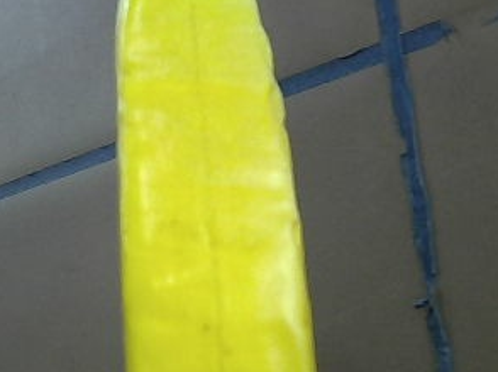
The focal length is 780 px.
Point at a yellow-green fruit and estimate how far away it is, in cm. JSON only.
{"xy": [221, 369], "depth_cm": 11.8}
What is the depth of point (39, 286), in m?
0.473
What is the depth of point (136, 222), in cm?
12.6
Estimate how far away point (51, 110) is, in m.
0.501
